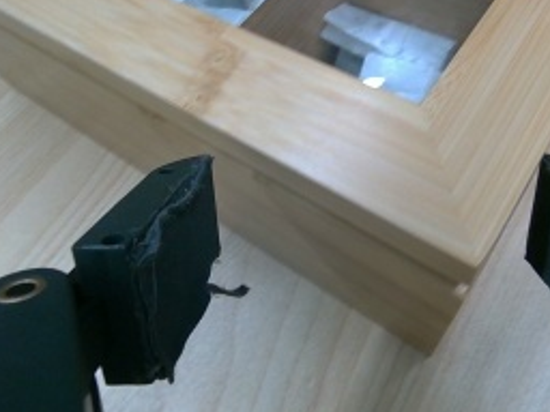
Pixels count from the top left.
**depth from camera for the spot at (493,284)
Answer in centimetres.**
15.5 centimetres

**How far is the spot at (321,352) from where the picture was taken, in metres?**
0.158 metres

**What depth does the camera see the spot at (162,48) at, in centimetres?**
11.7 centimetres

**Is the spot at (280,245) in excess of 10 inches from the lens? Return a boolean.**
False

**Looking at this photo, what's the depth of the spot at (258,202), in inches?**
4.7 inches

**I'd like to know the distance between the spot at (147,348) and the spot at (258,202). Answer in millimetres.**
50 millimetres

